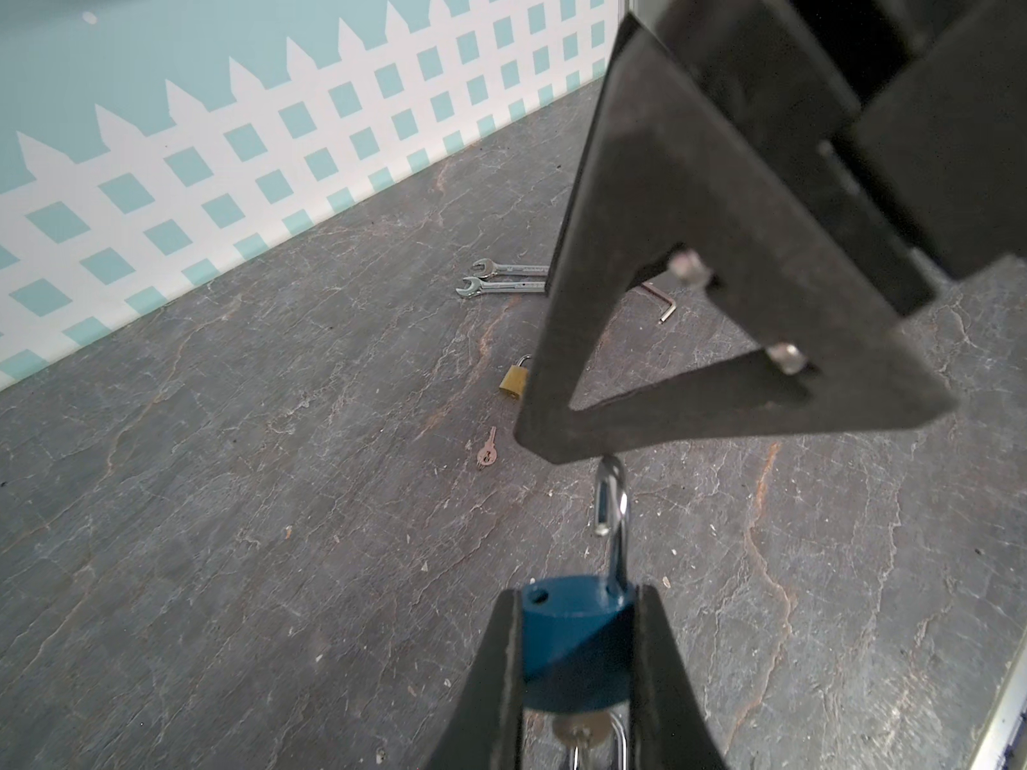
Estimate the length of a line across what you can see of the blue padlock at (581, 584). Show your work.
Actual span ≈ 2.3 cm
Edges: (523, 586), (630, 583)
Apparent span = √((630 − 523)² + (586 − 583)²) = 107 px
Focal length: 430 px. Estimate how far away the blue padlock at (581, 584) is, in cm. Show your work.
Distance from the camera = focal length × actual span / apparent span = 430 × 2.3 / 107 = 9.2 cm
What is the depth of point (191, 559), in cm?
31.4
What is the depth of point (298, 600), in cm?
29.3
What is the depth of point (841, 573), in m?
0.276
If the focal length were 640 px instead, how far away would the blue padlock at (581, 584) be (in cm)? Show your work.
Distance from the camera = focal length × actual span / apparent span = 640 × 2.3 / 107 = 13.8 cm
